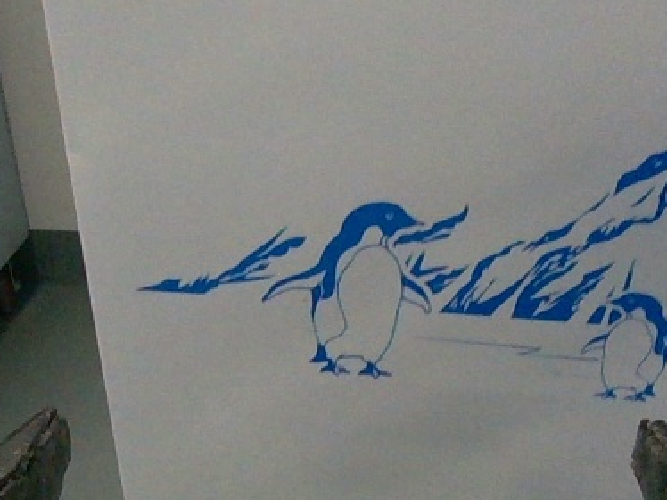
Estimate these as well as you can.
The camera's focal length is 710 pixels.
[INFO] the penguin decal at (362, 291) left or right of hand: Right.
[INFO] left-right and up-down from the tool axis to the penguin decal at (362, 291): Right 3.9 centimetres, down 15.1 centimetres.
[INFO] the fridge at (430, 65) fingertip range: 30.5 centimetres.
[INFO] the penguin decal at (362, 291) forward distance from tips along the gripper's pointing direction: 30.3 centimetres.
